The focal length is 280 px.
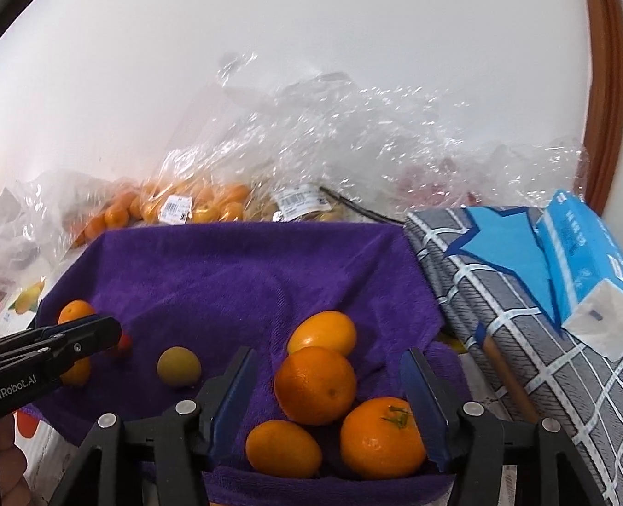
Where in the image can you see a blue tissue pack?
(593, 266)

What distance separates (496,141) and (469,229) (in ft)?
0.768

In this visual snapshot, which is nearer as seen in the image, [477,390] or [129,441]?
[129,441]

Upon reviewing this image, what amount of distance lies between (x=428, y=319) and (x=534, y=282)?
0.370ft

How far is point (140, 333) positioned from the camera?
18.7 centimetres

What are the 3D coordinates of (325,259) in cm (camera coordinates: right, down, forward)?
(1.2, 0.5, 24.0)

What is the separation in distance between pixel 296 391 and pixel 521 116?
465 millimetres

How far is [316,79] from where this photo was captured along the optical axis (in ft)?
1.064

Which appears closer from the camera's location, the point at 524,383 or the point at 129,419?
the point at 524,383

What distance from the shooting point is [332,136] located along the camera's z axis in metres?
0.323

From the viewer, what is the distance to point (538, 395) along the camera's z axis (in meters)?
0.098

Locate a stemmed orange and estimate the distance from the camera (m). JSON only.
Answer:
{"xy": [381, 438], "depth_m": 0.097}

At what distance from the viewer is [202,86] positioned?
334mm

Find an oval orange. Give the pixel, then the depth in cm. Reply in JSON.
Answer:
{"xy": [283, 447], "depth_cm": 10.1}

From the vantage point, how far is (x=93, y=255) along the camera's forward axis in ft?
0.806

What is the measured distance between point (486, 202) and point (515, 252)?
10.8 cm

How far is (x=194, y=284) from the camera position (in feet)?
0.768

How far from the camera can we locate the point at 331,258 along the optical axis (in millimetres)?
238

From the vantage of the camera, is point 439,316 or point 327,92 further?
point 327,92

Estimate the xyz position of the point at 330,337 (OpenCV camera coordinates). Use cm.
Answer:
(1.0, 4.6, 15.0)

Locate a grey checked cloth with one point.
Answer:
(577,381)
